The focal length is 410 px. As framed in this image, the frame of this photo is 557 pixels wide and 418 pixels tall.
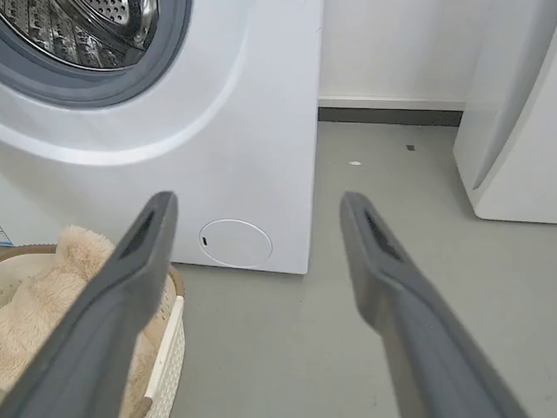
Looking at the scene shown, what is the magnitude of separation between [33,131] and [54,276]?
0.21m

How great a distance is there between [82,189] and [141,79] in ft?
0.69

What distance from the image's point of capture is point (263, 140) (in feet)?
1.61

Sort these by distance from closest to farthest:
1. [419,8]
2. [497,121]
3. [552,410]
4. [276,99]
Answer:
[276,99], [552,410], [497,121], [419,8]

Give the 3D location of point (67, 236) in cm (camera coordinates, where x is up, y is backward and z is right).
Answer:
(-3.5, -50.9, -27.2)

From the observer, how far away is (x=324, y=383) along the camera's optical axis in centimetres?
56.9

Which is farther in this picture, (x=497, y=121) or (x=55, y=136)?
(x=497, y=121)

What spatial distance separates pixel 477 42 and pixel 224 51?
67.1cm

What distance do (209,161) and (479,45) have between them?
0.69 m

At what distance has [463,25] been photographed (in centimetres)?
84.5

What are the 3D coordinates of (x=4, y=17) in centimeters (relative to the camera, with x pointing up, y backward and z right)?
(25.4, -49.3, -36.3)

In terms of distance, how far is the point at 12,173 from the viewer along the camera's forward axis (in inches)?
22.76

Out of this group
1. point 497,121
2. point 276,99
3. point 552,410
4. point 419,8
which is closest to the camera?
point 276,99

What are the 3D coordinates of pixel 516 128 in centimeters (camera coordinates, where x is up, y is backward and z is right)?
(12.4, -63.4, 36.2)

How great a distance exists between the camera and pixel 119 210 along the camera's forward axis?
60.6cm

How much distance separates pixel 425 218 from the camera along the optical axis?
31.28 inches

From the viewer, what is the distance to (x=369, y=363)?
0.59 metres

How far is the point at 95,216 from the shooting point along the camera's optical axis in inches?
24.53

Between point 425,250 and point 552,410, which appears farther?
point 425,250

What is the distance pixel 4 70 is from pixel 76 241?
0.24m

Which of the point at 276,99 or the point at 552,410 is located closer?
the point at 276,99

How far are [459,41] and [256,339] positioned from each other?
736 mm

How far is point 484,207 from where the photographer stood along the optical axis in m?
0.75
